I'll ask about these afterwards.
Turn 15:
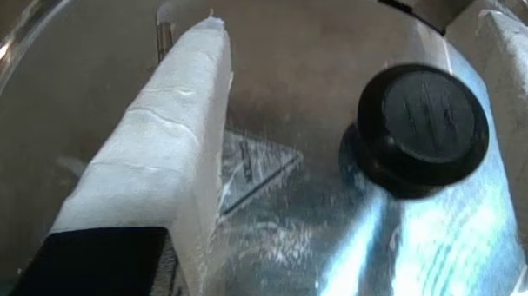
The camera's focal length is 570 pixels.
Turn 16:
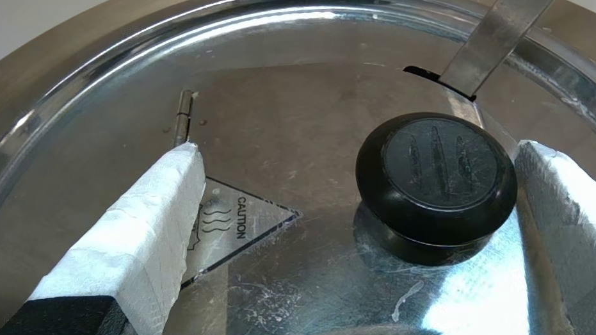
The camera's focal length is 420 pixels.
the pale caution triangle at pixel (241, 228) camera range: 12cm
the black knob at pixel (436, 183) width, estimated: 4cm
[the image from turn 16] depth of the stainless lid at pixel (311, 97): 16cm
